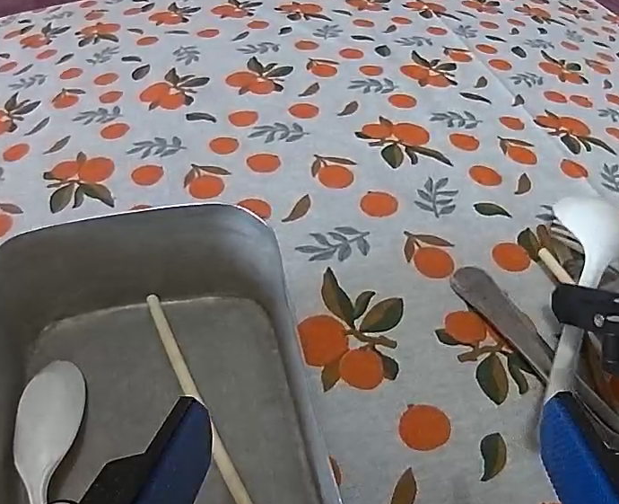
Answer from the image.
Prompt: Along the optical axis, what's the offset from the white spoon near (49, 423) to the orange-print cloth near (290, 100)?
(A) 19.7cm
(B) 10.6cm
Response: A

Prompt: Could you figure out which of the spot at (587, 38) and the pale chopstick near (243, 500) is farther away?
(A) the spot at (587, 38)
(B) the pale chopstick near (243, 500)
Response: A

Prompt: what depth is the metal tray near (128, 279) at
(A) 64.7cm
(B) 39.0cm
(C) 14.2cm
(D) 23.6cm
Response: D

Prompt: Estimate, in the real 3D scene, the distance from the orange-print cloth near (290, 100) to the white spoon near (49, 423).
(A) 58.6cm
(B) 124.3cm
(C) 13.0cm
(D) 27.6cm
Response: D

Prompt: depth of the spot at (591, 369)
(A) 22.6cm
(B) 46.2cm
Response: A

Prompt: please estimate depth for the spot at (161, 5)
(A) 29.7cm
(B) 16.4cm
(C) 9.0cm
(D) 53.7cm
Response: D

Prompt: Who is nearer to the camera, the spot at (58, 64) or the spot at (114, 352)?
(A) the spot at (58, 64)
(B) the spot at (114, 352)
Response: B

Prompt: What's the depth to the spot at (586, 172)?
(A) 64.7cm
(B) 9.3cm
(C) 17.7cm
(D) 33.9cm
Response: D

